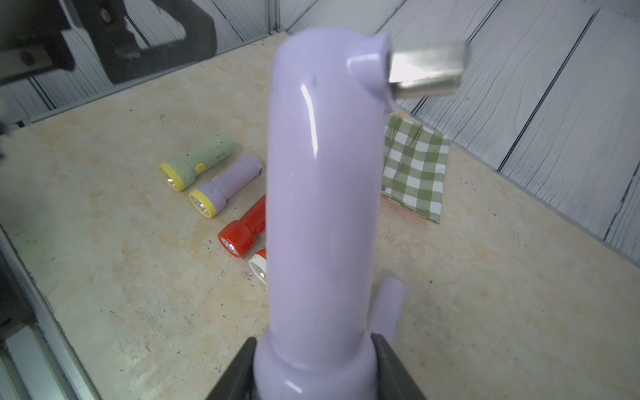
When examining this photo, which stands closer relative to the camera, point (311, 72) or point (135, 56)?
point (311, 72)

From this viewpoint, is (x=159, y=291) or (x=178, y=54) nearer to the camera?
(x=178, y=54)

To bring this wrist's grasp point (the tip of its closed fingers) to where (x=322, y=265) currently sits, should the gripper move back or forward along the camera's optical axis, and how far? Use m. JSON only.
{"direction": "back", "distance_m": 0.035}

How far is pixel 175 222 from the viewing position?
1.108 ft

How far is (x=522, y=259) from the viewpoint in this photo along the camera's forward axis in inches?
15.37

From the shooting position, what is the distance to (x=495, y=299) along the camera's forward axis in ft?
1.147

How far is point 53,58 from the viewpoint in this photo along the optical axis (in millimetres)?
116

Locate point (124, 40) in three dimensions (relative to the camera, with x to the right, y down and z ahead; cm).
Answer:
(-10.8, -9.1, 12.6)

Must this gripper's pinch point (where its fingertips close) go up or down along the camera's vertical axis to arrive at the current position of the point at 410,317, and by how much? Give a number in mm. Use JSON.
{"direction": "down", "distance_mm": 89}

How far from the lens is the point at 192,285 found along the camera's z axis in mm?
301

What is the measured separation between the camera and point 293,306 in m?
0.064

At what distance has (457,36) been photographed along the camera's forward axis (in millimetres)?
433

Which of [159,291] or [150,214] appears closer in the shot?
[159,291]

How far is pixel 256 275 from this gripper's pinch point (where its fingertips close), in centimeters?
23.8

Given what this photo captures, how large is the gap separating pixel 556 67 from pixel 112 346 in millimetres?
745

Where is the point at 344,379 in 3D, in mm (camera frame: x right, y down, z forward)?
(8, 45, 65)

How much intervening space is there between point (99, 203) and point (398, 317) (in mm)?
454

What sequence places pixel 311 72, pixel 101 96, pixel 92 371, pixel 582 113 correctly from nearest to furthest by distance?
pixel 311 72 < pixel 92 371 < pixel 582 113 < pixel 101 96

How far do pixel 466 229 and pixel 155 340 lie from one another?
1.631ft

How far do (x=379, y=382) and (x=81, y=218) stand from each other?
0.437 metres

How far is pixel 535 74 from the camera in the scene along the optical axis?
0.390 metres

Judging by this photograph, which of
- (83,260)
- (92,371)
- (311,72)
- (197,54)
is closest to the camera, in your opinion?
(311,72)

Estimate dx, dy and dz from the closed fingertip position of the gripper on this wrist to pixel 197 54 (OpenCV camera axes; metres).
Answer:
(-0.065, -0.131, 0.027)

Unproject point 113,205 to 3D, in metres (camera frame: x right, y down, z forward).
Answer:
(-0.305, -0.011, 0.336)

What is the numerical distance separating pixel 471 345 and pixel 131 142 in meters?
0.619

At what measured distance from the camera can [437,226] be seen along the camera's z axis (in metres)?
0.397

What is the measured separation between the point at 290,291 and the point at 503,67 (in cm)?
56.5
